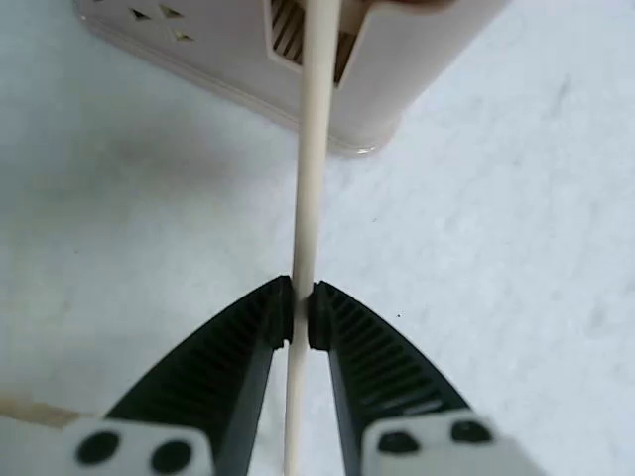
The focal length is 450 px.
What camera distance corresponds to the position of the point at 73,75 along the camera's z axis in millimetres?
189

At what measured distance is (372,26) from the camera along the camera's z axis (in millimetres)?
96

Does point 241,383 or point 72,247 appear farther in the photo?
point 72,247

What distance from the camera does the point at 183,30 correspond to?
0.487 feet

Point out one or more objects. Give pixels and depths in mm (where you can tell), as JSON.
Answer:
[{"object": "basket", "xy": [197, 50], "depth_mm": 161}, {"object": "chopstick", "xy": [316, 119]}]

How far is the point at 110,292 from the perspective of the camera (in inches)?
7.29

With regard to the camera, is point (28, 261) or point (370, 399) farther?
point (28, 261)

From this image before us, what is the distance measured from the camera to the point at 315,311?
0.13m

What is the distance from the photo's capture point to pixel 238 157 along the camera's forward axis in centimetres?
19.4

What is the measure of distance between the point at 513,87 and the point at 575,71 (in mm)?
33

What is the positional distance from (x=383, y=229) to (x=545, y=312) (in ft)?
0.28

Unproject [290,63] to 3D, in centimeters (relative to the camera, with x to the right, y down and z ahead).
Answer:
(-1.1, -5.4, 13.8)

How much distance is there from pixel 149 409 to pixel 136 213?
122mm

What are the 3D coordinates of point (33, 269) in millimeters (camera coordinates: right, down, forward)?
(-119, 13, 182)

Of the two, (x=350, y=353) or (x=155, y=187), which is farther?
(x=155, y=187)

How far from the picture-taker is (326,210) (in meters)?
0.20

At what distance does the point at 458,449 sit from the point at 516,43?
0.20m

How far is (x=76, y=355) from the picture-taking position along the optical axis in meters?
0.18
